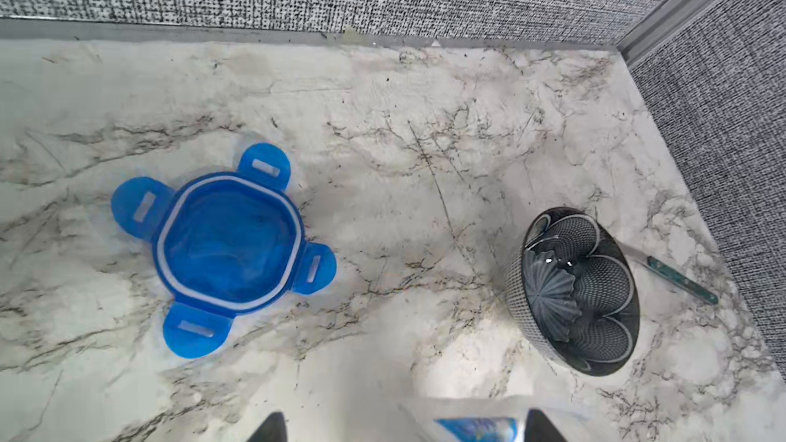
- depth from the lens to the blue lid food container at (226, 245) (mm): 222
